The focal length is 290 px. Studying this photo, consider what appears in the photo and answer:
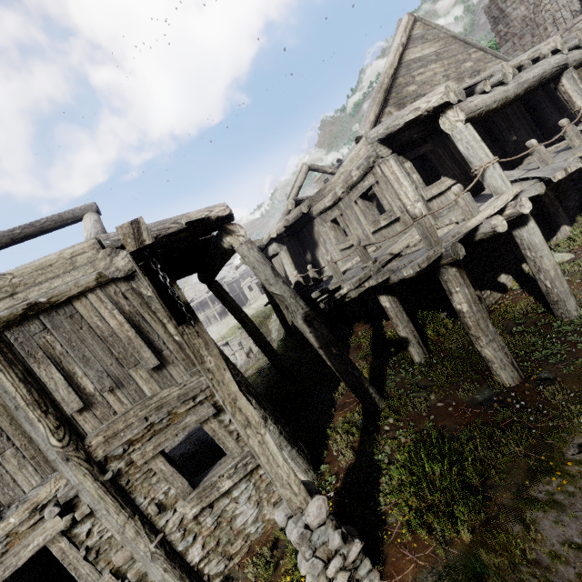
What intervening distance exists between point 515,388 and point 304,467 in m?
4.07

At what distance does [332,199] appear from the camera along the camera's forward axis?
10.8 metres

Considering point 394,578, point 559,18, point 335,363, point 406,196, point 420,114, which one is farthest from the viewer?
point 559,18

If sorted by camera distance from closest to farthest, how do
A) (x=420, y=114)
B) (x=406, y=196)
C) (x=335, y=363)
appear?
1. (x=335, y=363)
2. (x=420, y=114)
3. (x=406, y=196)

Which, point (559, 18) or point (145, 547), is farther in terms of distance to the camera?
point (559, 18)

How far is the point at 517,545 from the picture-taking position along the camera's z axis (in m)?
3.05

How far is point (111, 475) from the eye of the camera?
4.50 metres

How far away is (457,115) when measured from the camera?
6223mm

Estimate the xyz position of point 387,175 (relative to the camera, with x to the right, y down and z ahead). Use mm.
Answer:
(2683, -3187, 8062)

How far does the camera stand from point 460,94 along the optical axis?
625 centimetres

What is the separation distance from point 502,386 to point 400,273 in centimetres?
273

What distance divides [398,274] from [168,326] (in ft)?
15.5

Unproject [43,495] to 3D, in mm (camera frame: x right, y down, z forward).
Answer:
(-3586, 2954, 4211)

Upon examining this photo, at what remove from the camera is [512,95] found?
268 inches

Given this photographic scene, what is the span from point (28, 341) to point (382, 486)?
19.8ft

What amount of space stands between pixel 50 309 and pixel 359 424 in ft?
20.6

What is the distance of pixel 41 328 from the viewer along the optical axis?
4.63 m

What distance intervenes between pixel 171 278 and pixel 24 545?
437 cm

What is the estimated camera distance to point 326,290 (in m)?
8.73

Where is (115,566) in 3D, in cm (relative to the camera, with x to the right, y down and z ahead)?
(-260, 407, 430)

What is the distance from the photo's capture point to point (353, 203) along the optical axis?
10.0 m

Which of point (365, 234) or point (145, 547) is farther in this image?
point (365, 234)

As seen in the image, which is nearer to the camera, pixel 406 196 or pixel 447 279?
pixel 447 279
